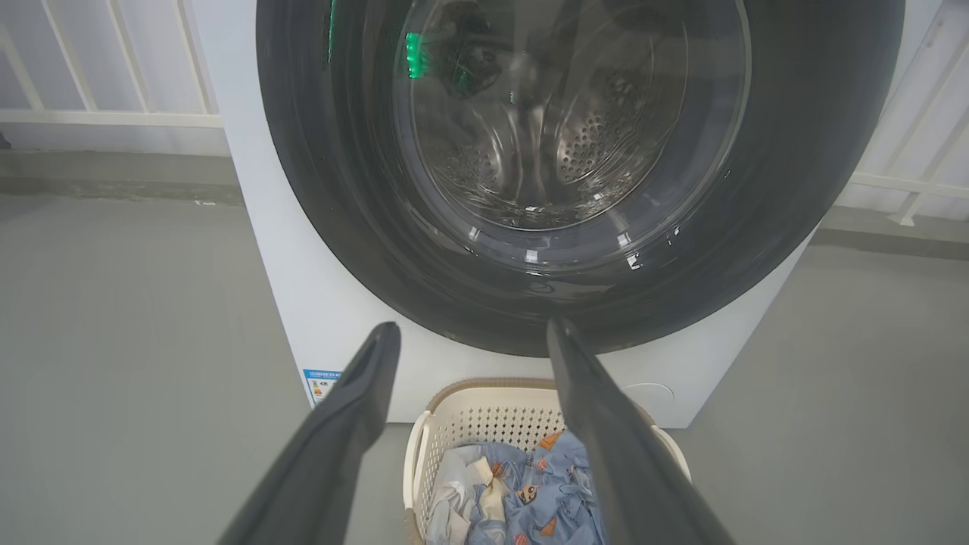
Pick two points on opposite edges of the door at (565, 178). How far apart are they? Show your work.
True size ~ 45.8 cm
Edges: (288, 178), (847, 178)
Size in pixels = 847 - 288 = 559 px
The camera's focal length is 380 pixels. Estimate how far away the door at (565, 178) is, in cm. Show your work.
Depth = focal length * true size / size in pixels = 380 * 45.8 / 559 = 31.1 cm
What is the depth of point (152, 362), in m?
0.64
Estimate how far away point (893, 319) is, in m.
0.88
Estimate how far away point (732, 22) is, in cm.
26.5
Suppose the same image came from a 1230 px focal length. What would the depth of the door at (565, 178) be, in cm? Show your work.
Depth = focal length * true size / size in pixels = 1230 * 45.8 / 559 = 100.8 cm
